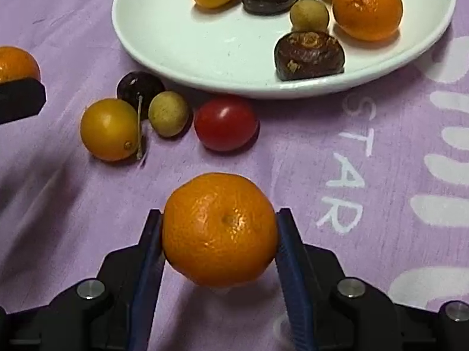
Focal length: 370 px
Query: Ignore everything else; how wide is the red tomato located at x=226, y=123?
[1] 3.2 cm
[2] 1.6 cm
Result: [1] 3.2 cm
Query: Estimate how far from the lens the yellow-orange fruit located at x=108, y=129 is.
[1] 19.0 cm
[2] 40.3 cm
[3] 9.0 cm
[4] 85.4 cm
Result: [1] 19.0 cm
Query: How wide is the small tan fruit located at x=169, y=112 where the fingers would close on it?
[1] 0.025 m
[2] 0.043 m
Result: [1] 0.025 m
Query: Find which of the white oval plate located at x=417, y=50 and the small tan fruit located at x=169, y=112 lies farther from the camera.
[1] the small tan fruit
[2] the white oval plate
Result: [1] the small tan fruit
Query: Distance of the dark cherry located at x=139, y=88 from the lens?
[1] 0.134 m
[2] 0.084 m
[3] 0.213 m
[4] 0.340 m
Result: [3] 0.213 m
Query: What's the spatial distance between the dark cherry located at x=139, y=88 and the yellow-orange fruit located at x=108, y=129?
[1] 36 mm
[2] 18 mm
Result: [1] 36 mm
